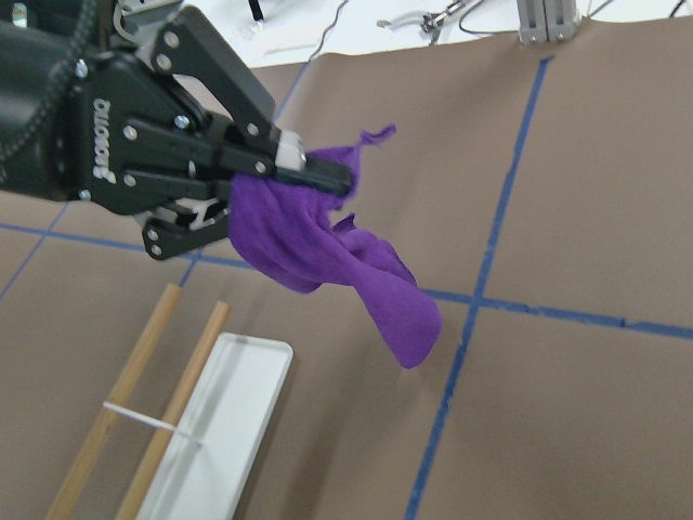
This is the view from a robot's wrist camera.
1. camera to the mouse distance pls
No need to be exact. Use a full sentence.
I don't see the mouse anywhere in the frame.
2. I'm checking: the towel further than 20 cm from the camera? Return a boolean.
True
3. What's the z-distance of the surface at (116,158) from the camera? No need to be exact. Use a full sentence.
From the lens, the surface at (116,158) is about 23 cm away.
